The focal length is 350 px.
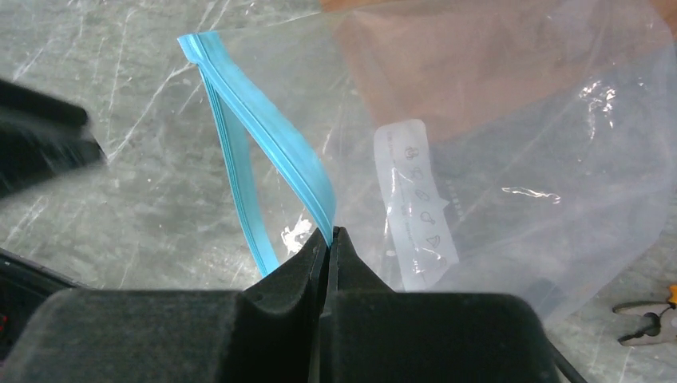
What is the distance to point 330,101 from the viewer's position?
11.93 inches

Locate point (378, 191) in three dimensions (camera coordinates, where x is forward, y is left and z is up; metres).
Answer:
(0.297, -0.029, -0.002)

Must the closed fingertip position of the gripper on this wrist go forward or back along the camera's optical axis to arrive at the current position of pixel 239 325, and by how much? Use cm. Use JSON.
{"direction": "back", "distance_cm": 11.4}

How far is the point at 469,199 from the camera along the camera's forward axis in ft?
0.94

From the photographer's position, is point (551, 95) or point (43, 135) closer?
point (43, 135)

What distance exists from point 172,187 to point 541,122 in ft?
1.08

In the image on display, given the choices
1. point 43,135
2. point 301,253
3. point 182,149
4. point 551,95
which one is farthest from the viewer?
point 182,149

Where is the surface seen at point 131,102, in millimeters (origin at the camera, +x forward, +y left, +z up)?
(327, 203, 83)

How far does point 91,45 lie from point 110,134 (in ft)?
0.30

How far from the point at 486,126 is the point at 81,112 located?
289 mm

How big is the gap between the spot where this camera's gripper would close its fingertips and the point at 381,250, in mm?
155

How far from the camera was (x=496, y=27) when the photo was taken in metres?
0.28

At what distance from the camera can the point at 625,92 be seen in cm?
27.3

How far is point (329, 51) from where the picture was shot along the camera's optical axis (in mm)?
303

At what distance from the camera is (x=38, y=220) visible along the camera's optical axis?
339 millimetres

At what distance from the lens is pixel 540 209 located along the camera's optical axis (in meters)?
0.28

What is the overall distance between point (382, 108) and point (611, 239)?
0.696 ft

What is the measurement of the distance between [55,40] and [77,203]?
16.3 centimetres

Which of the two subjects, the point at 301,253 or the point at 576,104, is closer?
the point at 301,253

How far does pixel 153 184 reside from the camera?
0.32 meters

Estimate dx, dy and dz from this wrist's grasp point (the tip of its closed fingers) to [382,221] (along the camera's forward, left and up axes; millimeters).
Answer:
(147, -38, -8)

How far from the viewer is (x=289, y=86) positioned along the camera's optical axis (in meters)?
0.31

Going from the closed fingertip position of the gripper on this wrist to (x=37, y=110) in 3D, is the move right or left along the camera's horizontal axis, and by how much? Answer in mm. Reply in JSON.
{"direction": "left", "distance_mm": 171}

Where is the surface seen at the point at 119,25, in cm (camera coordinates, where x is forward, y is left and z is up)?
(33.0, 21.7, 15.9)

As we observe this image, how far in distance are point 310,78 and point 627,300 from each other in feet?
1.04

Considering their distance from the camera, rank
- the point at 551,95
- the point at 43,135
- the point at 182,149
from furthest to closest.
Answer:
1. the point at 182,149
2. the point at 551,95
3. the point at 43,135
